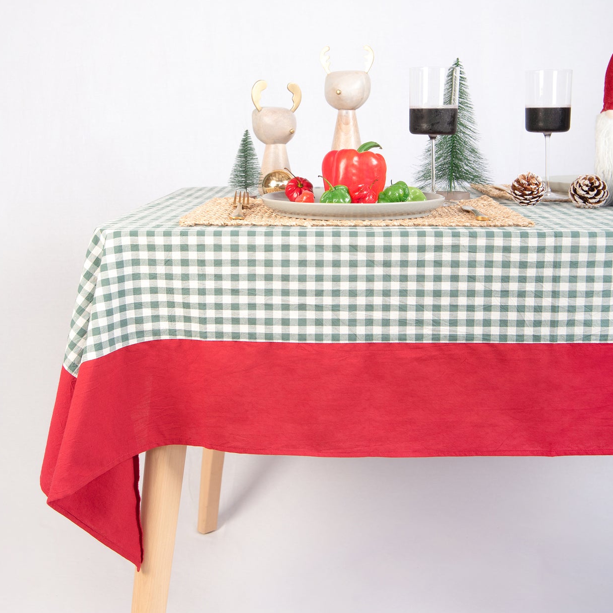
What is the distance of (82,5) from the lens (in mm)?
3016

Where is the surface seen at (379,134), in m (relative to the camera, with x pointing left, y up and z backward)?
(-0.28, 0.67, -3.06)

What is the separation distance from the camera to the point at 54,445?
1.22 meters

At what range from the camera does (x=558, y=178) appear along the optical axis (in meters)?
1.73

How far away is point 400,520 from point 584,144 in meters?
1.70

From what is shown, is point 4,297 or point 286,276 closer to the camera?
point 286,276

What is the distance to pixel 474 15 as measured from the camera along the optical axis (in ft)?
9.73

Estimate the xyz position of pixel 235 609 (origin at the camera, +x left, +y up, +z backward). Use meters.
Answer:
(0.15, -0.66, -1.70)

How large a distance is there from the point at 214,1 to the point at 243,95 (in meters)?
0.37

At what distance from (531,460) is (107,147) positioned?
197cm

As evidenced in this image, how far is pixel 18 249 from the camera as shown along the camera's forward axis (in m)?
3.10

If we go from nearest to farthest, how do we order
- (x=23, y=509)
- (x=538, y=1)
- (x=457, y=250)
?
(x=457, y=250) → (x=23, y=509) → (x=538, y=1)

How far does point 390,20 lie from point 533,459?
1.71 metres

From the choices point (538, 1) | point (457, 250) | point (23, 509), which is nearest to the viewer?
point (457, 250)

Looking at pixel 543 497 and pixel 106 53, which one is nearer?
pixel 543 497

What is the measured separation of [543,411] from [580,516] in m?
0.97

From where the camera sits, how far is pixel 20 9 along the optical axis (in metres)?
3.02

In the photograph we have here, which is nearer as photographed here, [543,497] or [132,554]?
[132,554]

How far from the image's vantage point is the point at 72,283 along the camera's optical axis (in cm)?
300

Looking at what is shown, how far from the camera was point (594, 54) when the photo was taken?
117 inches

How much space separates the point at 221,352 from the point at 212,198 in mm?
515

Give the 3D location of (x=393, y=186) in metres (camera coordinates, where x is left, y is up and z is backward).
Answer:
(-0.15, 0.21, -1.34)

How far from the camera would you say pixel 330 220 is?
127 cm
